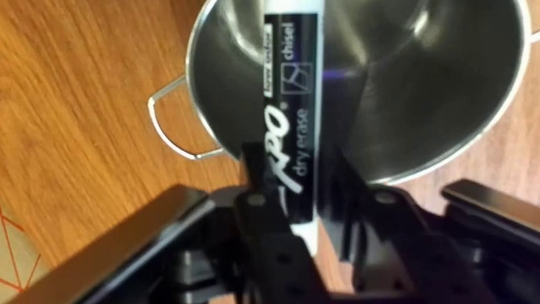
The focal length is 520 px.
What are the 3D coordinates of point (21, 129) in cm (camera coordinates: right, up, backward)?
(-13.3, 1.2, -26.4)

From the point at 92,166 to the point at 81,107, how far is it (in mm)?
42

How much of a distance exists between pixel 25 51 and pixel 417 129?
0.581ft

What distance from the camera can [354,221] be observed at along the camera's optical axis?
13.9 cm

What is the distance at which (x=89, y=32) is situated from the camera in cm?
22.6

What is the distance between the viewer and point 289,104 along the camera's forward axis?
0.157 metres

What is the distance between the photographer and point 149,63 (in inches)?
9.31

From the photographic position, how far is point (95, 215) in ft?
1.018

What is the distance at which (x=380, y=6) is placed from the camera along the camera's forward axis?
21.3 centimetres

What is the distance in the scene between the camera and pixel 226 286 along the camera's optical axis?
0.414 feet

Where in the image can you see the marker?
(294, 54)

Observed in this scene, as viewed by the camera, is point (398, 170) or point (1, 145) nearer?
point (398, 170)

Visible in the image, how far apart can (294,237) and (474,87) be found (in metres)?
0.097

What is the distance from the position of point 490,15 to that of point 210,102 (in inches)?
3.62

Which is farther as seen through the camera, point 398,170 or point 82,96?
point 82,96

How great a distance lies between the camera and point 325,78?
0.223 m

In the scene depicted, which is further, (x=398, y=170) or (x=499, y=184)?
(x=499, y=184)

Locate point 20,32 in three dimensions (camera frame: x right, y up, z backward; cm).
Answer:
(-11.6, 5.5, -22.6)
